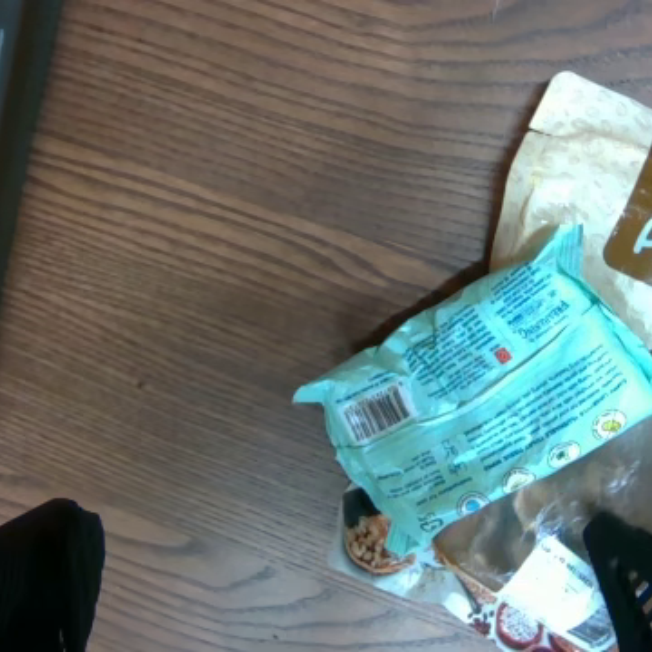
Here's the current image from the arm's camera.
[request] Operator check: the teal packet left or right of TCP? Use a full sentence.
[reply] Relative to the end effector, the teal packet falls on the right.
[request] Checking: how far is the teal packet from my camera right now (centimeters)? Use a full sentence.
[reply] The distance from the camera to the teal packet is 21.4 cm.
